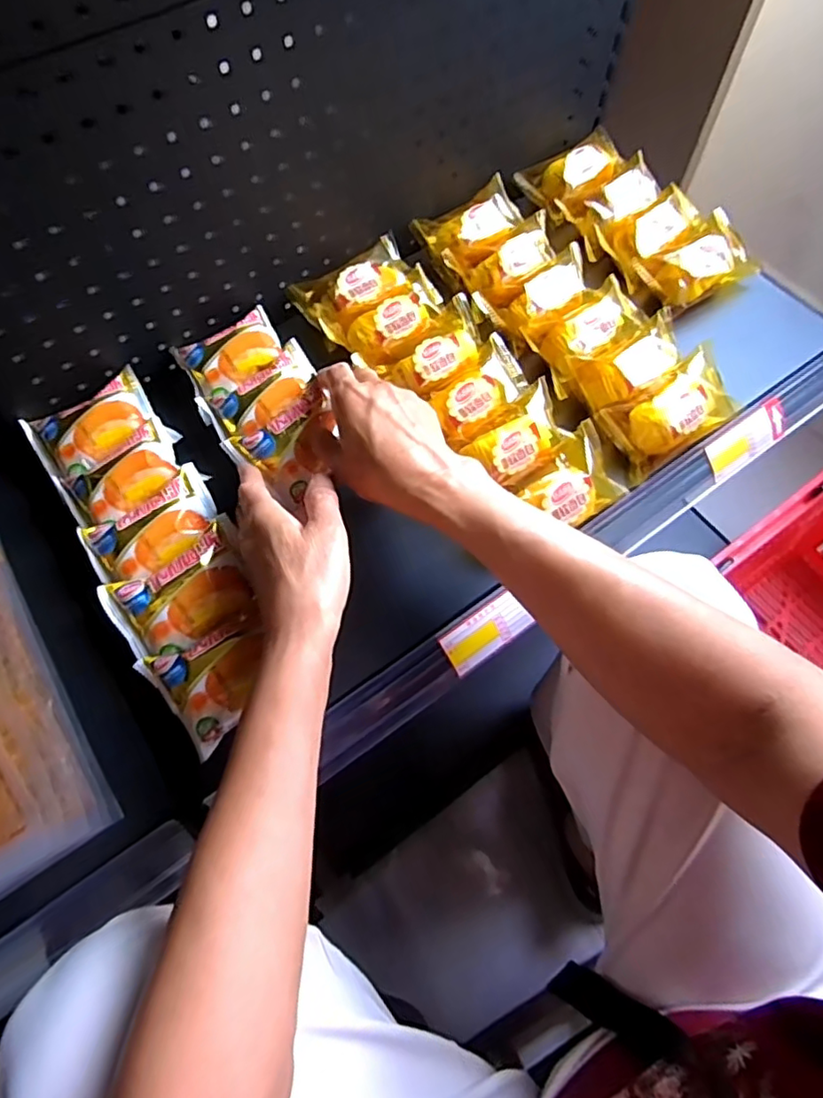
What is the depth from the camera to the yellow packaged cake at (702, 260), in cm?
56.0
